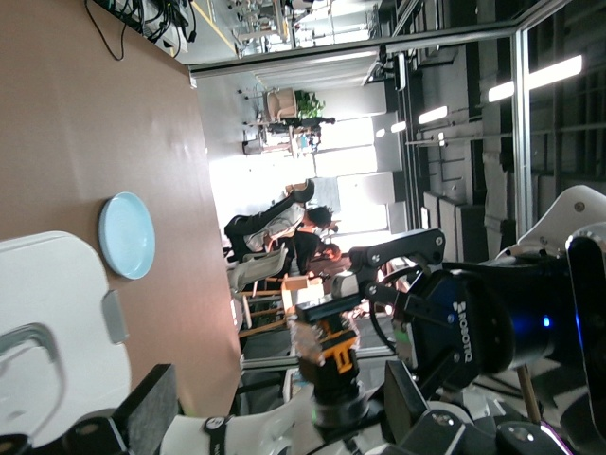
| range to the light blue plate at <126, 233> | 78.1 centimeters |
